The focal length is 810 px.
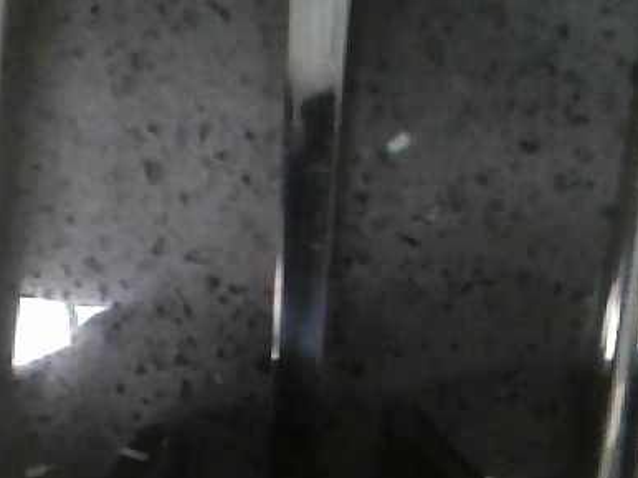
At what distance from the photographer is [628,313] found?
0.423ft

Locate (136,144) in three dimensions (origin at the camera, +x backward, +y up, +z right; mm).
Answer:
(-117, 14, -26)

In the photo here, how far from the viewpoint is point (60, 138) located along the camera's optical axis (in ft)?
0.378

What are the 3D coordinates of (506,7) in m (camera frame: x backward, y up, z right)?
(-0.122, 0.034, 0.027)

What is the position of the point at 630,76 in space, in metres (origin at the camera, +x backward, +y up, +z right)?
(-0.125, 0.024, 0.046)

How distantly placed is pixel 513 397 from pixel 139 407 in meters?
0.058

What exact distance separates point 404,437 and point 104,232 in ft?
0.169

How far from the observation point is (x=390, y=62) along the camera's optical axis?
120 millimetres

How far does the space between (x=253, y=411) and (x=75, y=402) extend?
0.088 feet

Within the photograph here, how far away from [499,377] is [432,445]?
0.098ft

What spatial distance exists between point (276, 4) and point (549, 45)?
0.133 ft

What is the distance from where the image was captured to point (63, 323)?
11.8 cm

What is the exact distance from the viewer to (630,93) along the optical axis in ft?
0.411

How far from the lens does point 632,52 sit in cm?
12.5

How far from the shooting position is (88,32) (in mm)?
114

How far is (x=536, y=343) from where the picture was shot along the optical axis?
12.8cm

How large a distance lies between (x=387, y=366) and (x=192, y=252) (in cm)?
3.5

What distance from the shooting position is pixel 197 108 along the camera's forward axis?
118 millimetres
